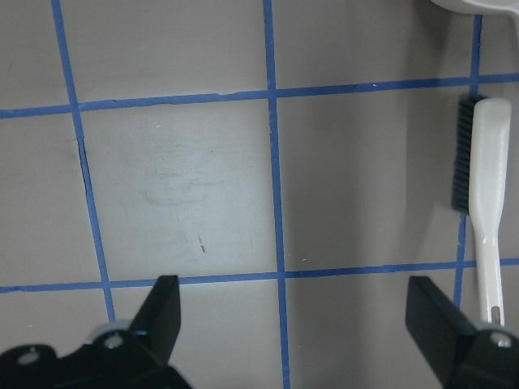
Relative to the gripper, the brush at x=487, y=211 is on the right.
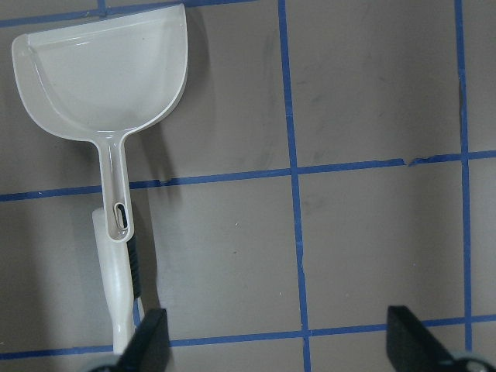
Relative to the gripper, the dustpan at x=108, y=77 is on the left.
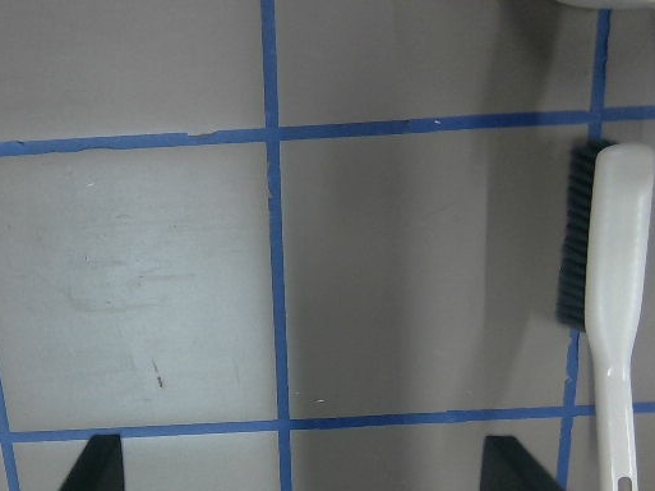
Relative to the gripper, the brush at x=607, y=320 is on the right.
